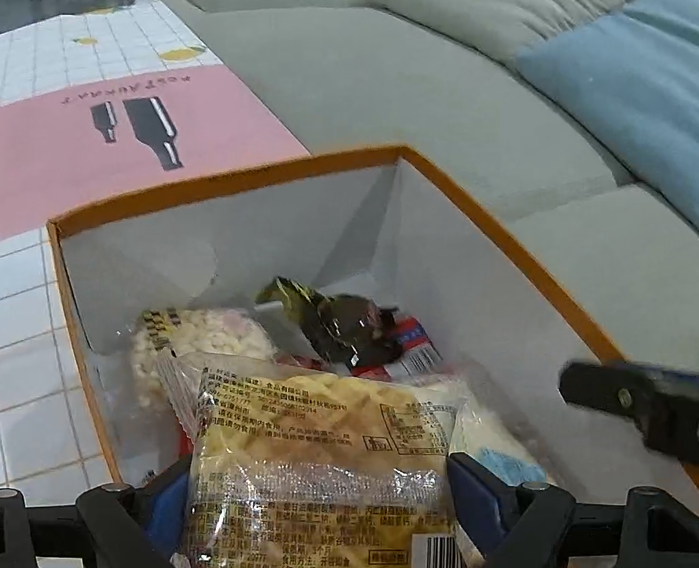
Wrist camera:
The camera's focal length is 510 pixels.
- Tell me how far into the scene point (215, 326) sits, measured from the camera. Answer in meters.
- 0.273 metres
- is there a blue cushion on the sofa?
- Yes, at the upper right
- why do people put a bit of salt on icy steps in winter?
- Salt lowers the freezing point of water, so the ice melts and the steps are less slippery.
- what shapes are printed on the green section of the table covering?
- It's pink, not green; dark bottle shapes
- Please report the distance between the lens and point (24, 404). Answer in meters.
- 0.256 metres
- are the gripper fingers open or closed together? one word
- Open
- Looking at this photo, what's the depth of point (504, 280) in meters?
- 0.267 metres
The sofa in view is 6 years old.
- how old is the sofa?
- 6 years
